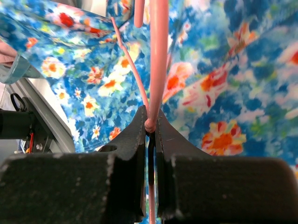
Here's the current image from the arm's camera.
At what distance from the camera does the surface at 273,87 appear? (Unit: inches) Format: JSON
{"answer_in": 6.1}

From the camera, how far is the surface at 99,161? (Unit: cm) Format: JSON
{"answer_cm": 3.4}

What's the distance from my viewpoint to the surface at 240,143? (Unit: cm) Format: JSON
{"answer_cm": 16.5}

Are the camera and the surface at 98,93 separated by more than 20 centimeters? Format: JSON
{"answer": true}

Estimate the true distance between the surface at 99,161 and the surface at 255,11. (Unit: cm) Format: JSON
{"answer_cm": 19.9}

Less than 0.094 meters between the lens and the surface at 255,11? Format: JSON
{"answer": false}

